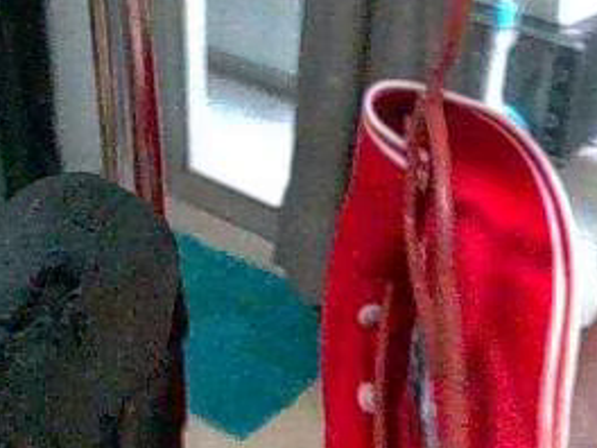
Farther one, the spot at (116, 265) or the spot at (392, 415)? The spot at (392, 415)
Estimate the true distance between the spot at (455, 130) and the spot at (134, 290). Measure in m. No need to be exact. Approx. 0.24 meters
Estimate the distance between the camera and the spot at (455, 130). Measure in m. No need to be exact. Approx. 0.31 meters
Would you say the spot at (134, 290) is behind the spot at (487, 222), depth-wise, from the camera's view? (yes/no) No
